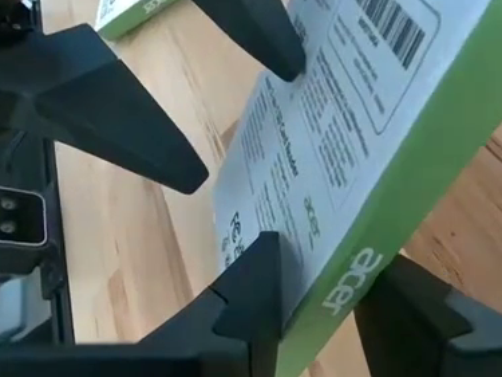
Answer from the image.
> To point the jaws dead-on at the box near (379,133), how much should they move horizontally and vertically in the end effector's frame?
Right: 0.6 cm, then up: 3.7 cm
